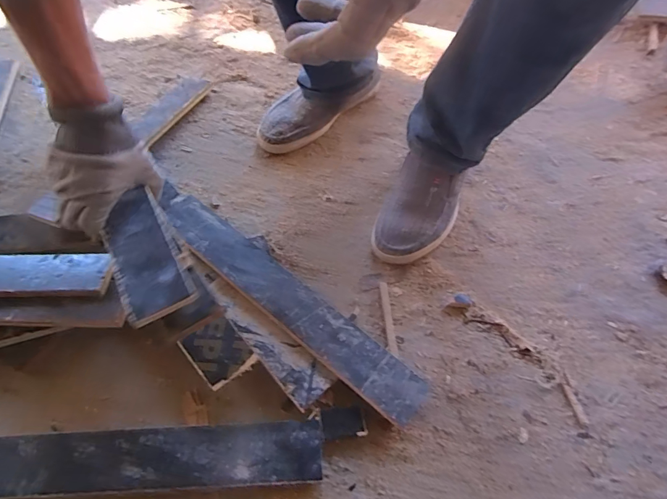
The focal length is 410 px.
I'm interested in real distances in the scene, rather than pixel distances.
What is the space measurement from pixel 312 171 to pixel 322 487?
0.452 m

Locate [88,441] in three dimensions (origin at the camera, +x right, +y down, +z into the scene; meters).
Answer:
(-0.274, 0.215, 0.440)

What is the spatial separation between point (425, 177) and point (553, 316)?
249 millimetres

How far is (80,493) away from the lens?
413 mm

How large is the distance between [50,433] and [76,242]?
26.0 cm

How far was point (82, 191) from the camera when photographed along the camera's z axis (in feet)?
1.353

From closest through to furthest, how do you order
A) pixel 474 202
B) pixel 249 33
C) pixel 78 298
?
1. pixel 78 298
2. pixel 474 202
3. pixel 249 33

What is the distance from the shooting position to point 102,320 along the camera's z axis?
474 millimetres

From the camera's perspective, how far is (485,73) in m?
0.439

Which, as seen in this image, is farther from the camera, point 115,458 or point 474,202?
point 474,202

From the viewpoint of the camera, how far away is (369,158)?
69.0 cm

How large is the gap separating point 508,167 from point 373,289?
0.320m

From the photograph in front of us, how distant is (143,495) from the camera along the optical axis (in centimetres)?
41.7

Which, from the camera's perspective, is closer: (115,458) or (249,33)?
(115,458)

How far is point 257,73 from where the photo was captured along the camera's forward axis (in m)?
0.803

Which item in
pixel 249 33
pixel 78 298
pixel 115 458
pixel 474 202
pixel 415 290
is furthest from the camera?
pixel 249 33

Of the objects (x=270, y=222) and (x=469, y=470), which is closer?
(x=469, y=470)

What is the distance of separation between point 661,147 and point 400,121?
1.399ft

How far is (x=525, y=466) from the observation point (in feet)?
1.512

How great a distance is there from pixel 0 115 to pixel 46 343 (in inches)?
18.72

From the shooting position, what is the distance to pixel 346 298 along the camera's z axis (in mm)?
564

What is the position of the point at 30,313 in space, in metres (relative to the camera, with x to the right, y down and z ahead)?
(-0.365, 0.077, 0.471)

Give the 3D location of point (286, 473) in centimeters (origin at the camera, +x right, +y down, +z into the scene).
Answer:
(-5.0, 24.0, 43.3)
